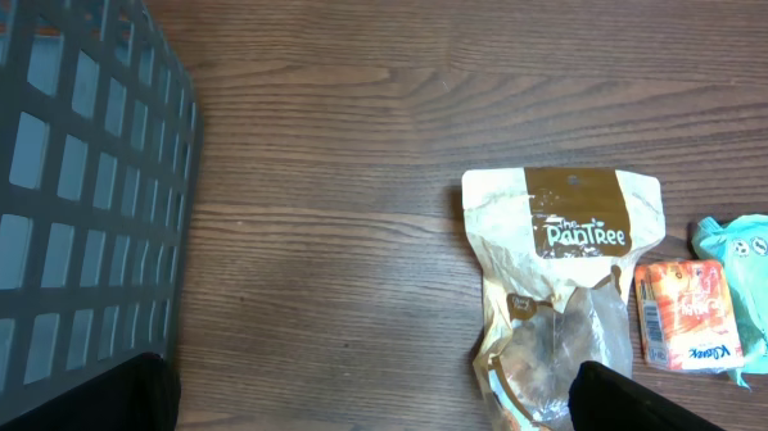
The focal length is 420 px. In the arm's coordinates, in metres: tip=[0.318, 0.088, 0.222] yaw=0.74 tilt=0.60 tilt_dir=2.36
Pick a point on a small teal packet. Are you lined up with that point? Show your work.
Small teal packet: pixel (741, 243)
Where the gripper would land if it went straight down: (377, 318)
Offset right in the image ≈ 0.261 m
Offset up in the image ≈ 0.057 m
Image right, in the arm's axes = (cos(yaw), sin(yaw)) = (cos(0.74), sin(0.74)) = (0.738, 0.674)
Image up, in the arm's axes = (-sin(yaw), cos(yaw)) = (-0.674, 0.738)
Move = offset right × image right + offset up × image up = 0.261 × (0.738, 0.674) + 0.057 × (-0.674, 0.738) = (0.154, 0.218) m
Target = tip + move = (0.318, 0.088) + (0.154, 0.218) = (0.472, 0.306) m
Distance to move = √(0.154² + 0.218²) = 0.267 m
Lined up (within 0.02 m)? 0.267 ≥ 0.02, so no
